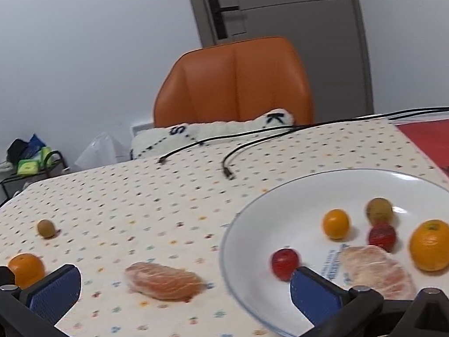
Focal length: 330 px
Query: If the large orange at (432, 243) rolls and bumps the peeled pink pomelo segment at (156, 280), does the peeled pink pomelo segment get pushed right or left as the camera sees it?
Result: left
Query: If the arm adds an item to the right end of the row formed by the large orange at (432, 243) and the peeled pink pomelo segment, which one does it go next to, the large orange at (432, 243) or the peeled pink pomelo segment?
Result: the large orange
